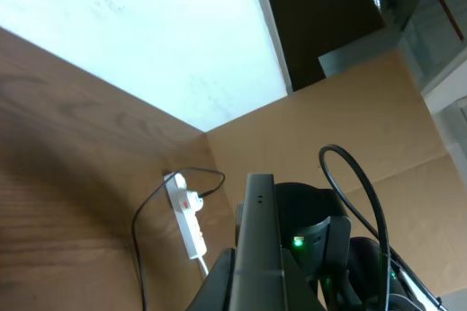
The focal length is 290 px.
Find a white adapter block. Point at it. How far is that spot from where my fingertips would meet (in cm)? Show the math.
Where the fingertips would meet: pixel (261, 264), depth: about 9.5 cm
White adapter block: pixel (186, 201), depth: about 66.7 cm
Forward = object depth - fingertip depth = 66.7 - 9.5 = 57.2 cm
Right of the fingertips: about -17.6 cm
Down from the fingertips: about 5.9 cm
Distance = sqrt(forward^2 + right^2 + down^2) = sqrt(57.2^2 + (-17.6)^2 + 5.9^2) = 60.1 cm
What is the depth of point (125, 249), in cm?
47.7
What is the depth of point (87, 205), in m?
0.436
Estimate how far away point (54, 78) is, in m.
0.470
